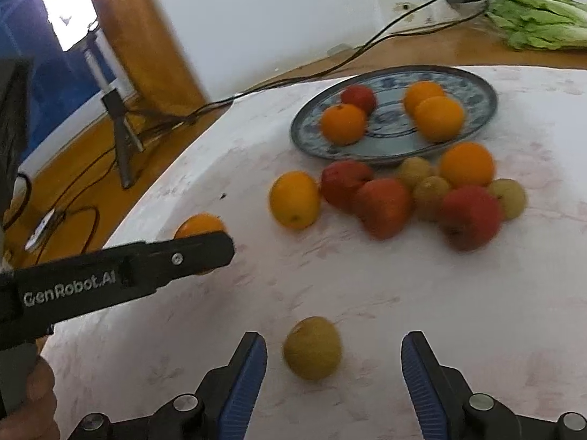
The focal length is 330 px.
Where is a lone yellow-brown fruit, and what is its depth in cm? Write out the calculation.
Location: (312, 348)
Opposite edges: (285, 363), (340, 336)
Span in pixels = √((340 − 285)² + (363 − 336)²) = 61 px
Real span ≈ 2.6 cm
Distance from the camera = focal length × real span ÷ span in pixels = 330 × 2.6 ÷ 61 = 14.1 cm
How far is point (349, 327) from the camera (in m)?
0.156
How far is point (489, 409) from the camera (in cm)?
7.1
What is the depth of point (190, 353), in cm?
17.2
